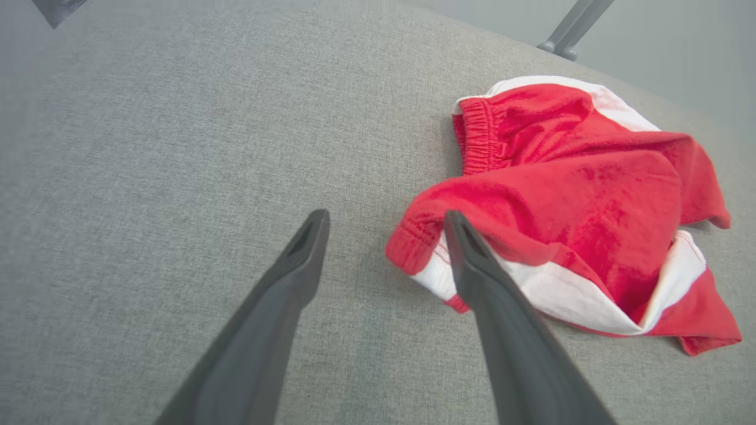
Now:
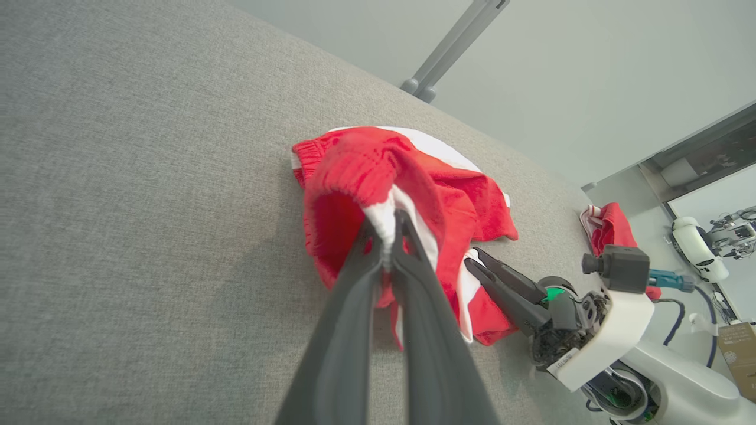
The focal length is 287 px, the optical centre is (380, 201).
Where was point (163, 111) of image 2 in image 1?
[331, 94]
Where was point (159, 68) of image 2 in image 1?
[322, 56]
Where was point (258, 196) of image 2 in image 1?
[420, 171]
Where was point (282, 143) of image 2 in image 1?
[435, 116]
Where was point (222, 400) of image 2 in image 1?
[405, 370]
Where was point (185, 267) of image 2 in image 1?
[364, 237]
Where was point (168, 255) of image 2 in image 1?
[349, 226]
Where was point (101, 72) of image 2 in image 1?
[279, 64]
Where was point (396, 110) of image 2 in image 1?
[547, 73]
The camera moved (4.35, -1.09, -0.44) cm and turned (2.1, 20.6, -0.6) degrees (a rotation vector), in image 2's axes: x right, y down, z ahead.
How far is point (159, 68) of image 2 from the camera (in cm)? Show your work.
Same point in image 1: (322, 56)
Lens distortion: too large to triangulate
Estimated depth ≈ 21.3 cm
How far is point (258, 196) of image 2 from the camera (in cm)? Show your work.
Same point in image 1: (420, 171)
Lens distortion: small
Without the rotation = (420, 171) rotated by (-2.1, -20.6, 0.6) degrees = (316, 181)
Disparity in x = 316 − 258 = 58 px
Pixels from centre = 316 − 380 = -64 px
Depth = (focal length × move right − pixels from centre × move ahead) / disparity = (287 × 4.35 − (-64) × (-0.44)) / 58 = (1248.45 − 28.16) / 58 = 1220.29 / 58 = 21.0 cm
